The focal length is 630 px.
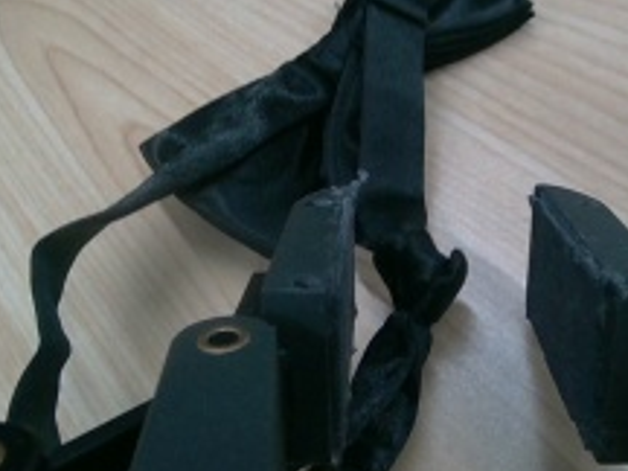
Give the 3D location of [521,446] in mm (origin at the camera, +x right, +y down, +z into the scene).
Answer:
(34, 34, 100)

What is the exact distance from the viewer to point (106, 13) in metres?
0.197

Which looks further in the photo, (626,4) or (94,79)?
(94,79)

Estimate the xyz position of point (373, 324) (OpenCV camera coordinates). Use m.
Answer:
(0.010, 0.014, 0.102)

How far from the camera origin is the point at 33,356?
0.433ft

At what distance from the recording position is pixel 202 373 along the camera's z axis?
64mm

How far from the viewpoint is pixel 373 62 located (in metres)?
0.127

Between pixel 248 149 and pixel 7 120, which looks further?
pixel 7 120

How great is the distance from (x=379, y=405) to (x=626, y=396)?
0.044 metres

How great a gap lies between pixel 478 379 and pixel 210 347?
0.057m

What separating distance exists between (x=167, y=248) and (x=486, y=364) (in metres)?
0.072

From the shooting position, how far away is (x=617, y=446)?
0.072 meters

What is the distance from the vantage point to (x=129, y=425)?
6.9 cm

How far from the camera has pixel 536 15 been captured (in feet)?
0.495

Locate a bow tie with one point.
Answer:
(361, 120)

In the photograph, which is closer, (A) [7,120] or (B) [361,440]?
(B) [361,440]

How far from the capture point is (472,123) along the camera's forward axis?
138 mm

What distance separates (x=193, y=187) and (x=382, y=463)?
0.064m
